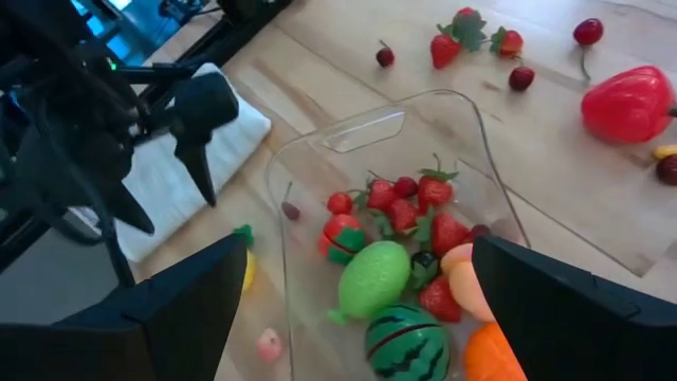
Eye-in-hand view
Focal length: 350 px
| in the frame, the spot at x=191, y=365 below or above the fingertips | below |
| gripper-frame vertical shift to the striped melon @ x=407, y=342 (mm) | 120 down |
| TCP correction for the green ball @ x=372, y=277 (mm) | 17 right, 106 down |
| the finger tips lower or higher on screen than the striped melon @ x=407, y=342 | higher |
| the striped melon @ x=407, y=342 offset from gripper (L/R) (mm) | 36 right |
